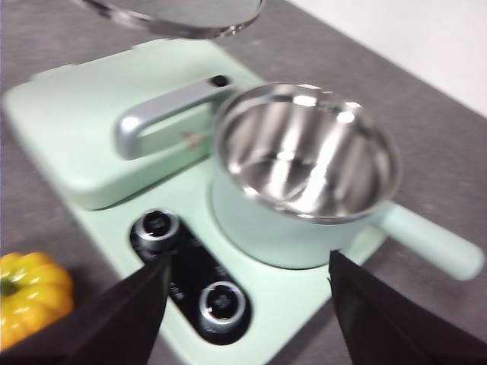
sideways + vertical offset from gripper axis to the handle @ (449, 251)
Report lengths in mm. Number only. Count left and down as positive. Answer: [-155, 76]
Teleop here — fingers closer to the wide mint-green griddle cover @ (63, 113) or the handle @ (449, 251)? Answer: handle
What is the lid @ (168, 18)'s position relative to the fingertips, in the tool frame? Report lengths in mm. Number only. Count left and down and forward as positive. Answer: [64, -93, 192]
